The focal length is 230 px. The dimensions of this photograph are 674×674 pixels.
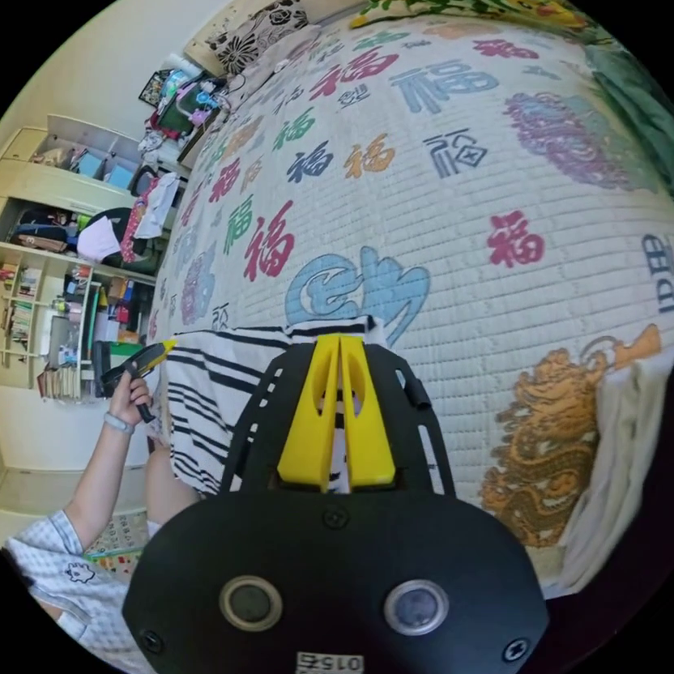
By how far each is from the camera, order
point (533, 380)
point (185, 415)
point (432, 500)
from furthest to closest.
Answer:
1. point (185, 415)
2. point (533, 380)
3. point (432, 500)

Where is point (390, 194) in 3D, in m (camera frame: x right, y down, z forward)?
(0.047, -0.127, 0.177)

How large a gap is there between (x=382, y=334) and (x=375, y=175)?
15.5 centimetres

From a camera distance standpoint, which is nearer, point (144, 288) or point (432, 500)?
point (432, 500)

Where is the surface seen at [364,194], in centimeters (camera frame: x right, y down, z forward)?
(2.5, -13.6, 19.3)

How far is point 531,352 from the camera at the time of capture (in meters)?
0.111

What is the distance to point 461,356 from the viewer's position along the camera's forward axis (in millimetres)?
137

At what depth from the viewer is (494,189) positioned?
0.127 metres

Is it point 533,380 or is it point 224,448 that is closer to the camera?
point 533,380

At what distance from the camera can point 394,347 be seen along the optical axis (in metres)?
0.163

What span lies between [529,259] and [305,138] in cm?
33.4

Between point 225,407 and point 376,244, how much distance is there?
24.8 cm

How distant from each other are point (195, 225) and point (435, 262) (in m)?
0.585

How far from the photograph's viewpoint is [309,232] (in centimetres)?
22.7

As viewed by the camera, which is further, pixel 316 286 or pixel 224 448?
pixel 224 448

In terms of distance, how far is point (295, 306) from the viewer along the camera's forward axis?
8.85 inches

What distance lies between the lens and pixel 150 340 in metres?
0.604

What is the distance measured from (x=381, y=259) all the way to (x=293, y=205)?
0.148 meters

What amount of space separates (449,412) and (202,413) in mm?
324

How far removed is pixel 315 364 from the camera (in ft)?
0.320

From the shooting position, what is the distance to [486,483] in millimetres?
113

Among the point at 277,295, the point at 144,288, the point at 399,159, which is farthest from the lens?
the point at 144,288

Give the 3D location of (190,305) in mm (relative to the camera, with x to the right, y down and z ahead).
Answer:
(-291, -64, 398)
